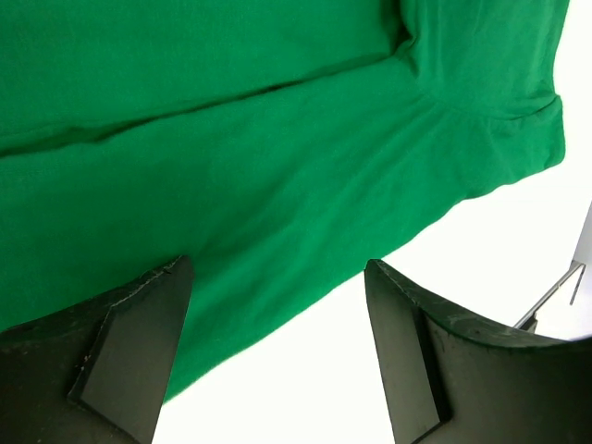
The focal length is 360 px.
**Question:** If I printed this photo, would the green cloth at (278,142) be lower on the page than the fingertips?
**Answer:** No.

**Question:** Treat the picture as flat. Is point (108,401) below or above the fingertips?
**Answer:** Below.

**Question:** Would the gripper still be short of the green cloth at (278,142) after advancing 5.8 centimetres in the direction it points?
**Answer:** No.

